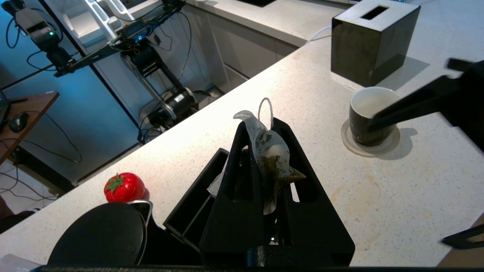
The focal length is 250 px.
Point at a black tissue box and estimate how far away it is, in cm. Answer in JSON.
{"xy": [372, 39], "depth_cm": 51.4}
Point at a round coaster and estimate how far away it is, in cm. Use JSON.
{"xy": [349, 146], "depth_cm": 51.2}
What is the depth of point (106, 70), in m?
1.492
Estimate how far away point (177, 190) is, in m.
0.542
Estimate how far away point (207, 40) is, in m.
1.508
